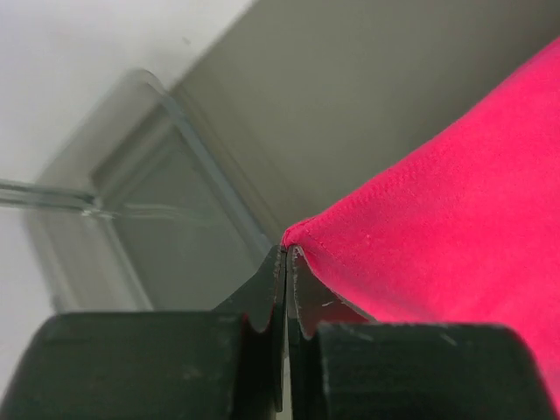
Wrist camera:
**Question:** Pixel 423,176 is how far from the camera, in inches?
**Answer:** It's 8.0 in away.

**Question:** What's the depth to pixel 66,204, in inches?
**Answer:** Somewhere near 22.8 in.

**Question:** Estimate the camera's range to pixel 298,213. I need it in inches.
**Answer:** It's 17.2 in away.

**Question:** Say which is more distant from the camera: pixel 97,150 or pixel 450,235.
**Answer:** Pixel 97,150 is farther.

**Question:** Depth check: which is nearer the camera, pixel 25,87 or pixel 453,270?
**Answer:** Pixel 453,270 is closer to the camera.

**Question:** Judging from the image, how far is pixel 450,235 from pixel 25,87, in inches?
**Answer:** Estimated: 19.5 in.

